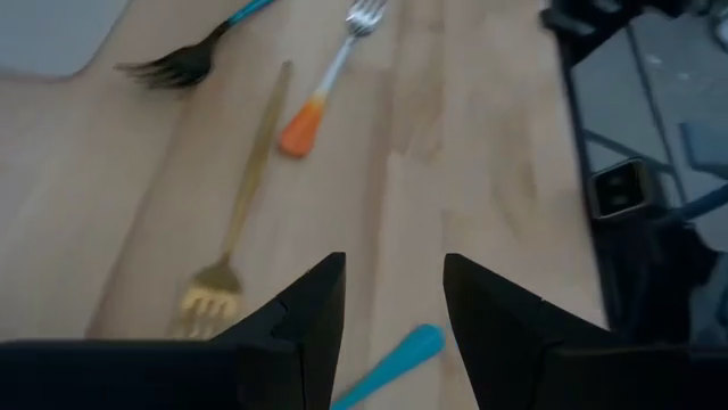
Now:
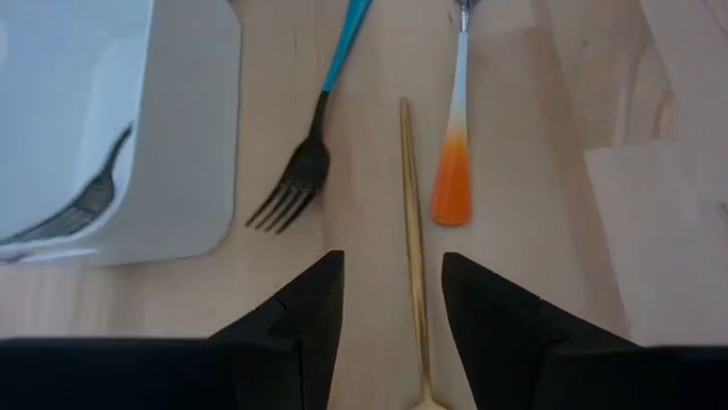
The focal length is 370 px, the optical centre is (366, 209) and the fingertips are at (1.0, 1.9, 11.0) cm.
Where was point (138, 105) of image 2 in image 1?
out of view
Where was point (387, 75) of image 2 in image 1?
[283, 41]
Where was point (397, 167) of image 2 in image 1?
[265, 101]
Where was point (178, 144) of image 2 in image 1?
out of view
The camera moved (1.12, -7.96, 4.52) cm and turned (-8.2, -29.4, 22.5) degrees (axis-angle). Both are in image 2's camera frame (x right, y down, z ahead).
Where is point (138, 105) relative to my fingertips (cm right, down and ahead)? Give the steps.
Same point in image 1: out of view, so can't triangulate
Estimated depth: about 15.0 cm
Right of the camera: about -9.4 cm
Down from the camera: about -4.3 cm
From the fingertips = (right, down, depth) - fingertips = (-9.4, -4.3, 15.0) - (1.0, 1.9, 11.0) = (-10.4, -6.2, 4.0) cm
Would closing now pinch that exact spot? no
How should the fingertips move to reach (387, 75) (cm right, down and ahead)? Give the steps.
Same point in image 1: (283, 41)
Lens distortion: small
Without the rotation = (283, 41) rotated by (8.2, 29.4, -22.5) degrees = (400, -11)
Parallax in y = -11 - 75 = -86 px
Pixels from centre = -11 - 209 = -220 px
Depth = (focal length * move down - pixels from centre * move ahead) / parallax = (370 * (-7.96) - (-220) * 4.52) / (-86) = (-2945.2 - (-994.4)) / (-86) = -1950.8 / (-86) = 22.7 cm
Right of the camera = (x - centre x) * depth / focal length = (387 - 366) * 22.7 / 370 = 1.3 cm
Down from the camera = (y - centre y) * depth / focal length = (75 - 209) * 22.7 / 370 = -8.2 cm
From the fingertips = (right, down, depth) - fingertips = (1.3, -8.2, 22.7) - (1.0, 1.9, 11.0) = (0.3, -10.1, 11.7) cm
Would closing now pinch that exact spot? no
